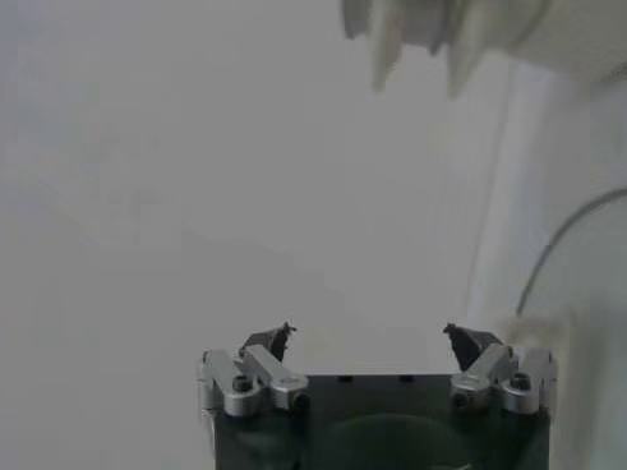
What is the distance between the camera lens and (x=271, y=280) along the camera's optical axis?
60.8cm

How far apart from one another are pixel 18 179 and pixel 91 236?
130 millimetres

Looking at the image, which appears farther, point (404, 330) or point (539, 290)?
point (404, 330)

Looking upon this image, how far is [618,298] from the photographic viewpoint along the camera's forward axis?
262 millimetres

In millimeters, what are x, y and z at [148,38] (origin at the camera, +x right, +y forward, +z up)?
(-235, 620, 281)

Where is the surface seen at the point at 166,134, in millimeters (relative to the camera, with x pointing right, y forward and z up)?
(-207, 614, 142)

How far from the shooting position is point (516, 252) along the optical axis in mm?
450

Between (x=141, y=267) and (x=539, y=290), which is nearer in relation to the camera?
(x=539, y=290)

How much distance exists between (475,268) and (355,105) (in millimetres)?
292

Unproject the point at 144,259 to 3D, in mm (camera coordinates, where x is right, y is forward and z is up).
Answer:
(-236, 611, -35)

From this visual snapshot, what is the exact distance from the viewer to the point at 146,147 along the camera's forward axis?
0.615 metres

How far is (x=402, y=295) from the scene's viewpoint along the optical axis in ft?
2.009

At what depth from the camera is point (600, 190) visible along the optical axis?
0.305m

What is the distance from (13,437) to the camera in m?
0.611

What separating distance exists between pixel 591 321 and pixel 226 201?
18.50 inches

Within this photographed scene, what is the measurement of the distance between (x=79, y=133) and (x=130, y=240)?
0.169 m

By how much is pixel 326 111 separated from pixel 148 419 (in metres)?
0.504

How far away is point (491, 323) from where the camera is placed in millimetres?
488

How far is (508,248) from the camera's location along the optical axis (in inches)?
18.83

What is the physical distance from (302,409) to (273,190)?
0.475 metres

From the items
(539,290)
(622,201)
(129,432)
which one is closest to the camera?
(622,201)

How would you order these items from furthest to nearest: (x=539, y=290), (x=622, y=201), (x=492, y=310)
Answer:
(x=492, y=310) > (x=539, y=290) > (x=622, y=201)
